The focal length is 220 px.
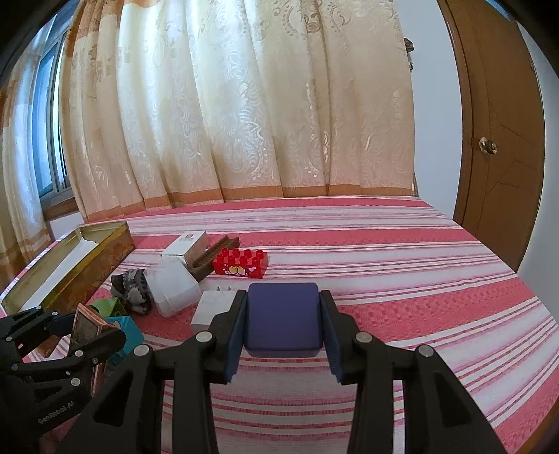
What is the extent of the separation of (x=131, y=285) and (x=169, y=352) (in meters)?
0.185

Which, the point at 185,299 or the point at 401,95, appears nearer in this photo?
the point at 185,299

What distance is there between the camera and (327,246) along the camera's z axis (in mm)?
308

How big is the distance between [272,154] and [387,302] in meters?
0.402

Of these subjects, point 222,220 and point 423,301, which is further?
point 222,220

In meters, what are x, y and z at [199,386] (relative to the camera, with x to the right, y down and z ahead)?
(-0.025, 0.043, 0.050)

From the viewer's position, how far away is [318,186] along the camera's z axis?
51.1cm

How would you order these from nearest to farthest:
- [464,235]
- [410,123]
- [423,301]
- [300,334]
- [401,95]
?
[300,334], [423,301], [464,235], [401,95], [410,123]

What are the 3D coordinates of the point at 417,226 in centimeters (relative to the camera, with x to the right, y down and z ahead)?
(25.6, -2.6, 34.7)

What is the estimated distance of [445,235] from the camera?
312 millimetres

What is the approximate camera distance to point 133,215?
0.522m

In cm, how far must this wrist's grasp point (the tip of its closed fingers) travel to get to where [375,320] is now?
10.9

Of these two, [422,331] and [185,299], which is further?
[185,299]

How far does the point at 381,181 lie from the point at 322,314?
0.501 m

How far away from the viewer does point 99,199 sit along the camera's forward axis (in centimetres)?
50.5

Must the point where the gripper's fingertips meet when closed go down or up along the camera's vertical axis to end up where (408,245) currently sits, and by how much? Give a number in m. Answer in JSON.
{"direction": "up", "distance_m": 0.029}

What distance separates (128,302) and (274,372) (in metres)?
0.170

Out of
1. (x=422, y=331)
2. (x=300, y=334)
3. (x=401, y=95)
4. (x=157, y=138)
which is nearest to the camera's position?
(x=300, y=334)

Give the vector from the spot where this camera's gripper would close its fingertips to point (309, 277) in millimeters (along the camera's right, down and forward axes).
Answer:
(30, 7, 118)

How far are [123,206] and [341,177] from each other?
0.636 meters

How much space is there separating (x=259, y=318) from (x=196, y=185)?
489mm

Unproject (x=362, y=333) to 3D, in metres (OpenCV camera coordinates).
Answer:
(0.032, 0.037, 0.075)

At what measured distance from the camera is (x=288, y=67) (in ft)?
1.193

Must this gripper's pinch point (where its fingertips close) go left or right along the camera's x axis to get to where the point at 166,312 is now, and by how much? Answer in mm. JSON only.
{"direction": "left", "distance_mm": 120}

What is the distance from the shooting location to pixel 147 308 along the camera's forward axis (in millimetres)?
195

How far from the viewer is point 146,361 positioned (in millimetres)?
55

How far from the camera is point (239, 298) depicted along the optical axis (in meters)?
0.105
